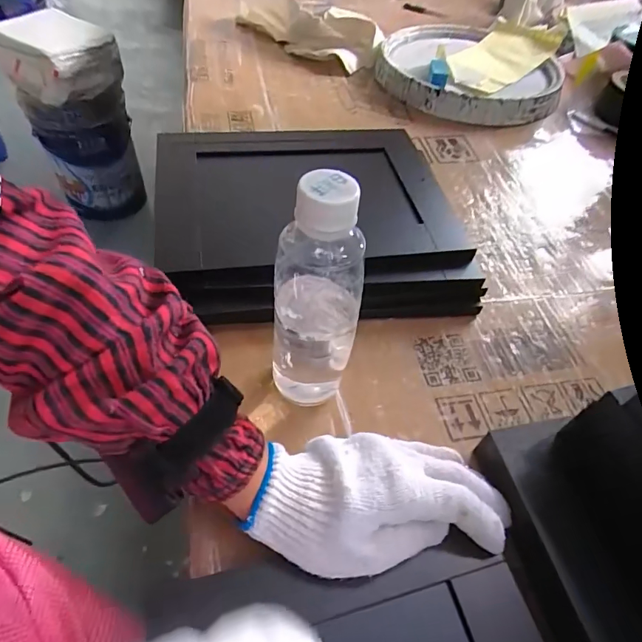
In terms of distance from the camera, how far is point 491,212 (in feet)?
1.67

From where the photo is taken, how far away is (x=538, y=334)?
416mm

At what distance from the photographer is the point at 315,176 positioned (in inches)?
9.02

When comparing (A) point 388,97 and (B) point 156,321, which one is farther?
(A) point 388,97

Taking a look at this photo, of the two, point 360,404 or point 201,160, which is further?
point 201,160

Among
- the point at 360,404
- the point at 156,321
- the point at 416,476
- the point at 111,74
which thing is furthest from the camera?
the point at 111,74

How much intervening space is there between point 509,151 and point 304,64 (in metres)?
0.35

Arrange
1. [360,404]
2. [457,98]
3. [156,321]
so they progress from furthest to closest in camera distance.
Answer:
[457,98], [360,404], [156,321]

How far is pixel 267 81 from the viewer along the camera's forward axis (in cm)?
66.7

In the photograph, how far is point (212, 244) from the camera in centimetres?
60.3

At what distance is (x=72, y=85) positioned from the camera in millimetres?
1180

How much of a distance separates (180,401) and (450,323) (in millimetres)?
266

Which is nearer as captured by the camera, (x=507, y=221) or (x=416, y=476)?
(x=416, y=476)

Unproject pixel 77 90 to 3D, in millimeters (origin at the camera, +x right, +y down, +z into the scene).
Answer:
(-649, -616, 1194)

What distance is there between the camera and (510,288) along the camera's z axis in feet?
1.47

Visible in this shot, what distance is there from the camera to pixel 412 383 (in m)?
0.37

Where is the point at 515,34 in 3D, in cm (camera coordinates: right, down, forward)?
(31.1, -45.9, 71.5)

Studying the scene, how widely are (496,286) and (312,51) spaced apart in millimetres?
493

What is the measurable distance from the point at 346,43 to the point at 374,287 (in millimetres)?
497

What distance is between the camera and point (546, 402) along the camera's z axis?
37.7 cm

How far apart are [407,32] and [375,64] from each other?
0.09 metres

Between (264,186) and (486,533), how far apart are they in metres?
0.41

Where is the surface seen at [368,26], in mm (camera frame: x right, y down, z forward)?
(70, -438, 665)
